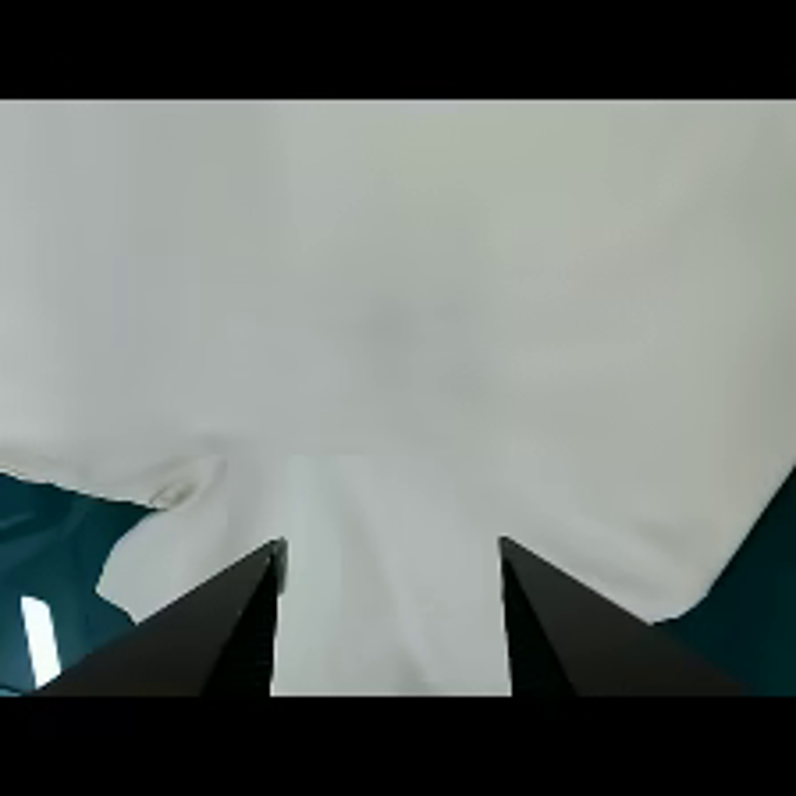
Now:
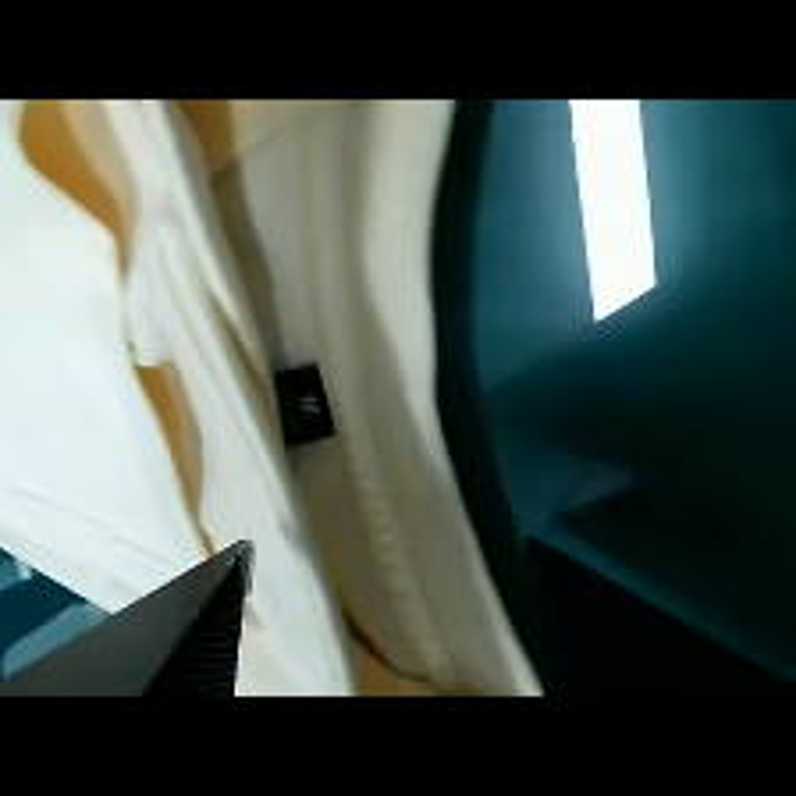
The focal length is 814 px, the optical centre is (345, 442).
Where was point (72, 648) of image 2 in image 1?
on the gripper
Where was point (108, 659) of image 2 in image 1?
on the gripper
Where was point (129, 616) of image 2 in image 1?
on the gripper
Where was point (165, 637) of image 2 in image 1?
on the gripper
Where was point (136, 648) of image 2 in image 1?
on the gripper
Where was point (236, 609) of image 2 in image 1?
on the gripper
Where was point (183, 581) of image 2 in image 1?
on the gripper
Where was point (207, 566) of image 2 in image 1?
on the gripper
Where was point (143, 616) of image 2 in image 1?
on the gripper
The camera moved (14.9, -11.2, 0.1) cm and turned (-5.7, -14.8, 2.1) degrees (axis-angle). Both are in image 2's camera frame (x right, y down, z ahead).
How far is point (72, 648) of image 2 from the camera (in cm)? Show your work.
Match in image 1: it moves with the camera, so can't triangulate
Estimated depth ~ 11.9 cm
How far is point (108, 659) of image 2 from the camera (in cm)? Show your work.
Match in image 1: it moves with the camera, so can't triangulate
Estimated depth ~ 11.4 cm
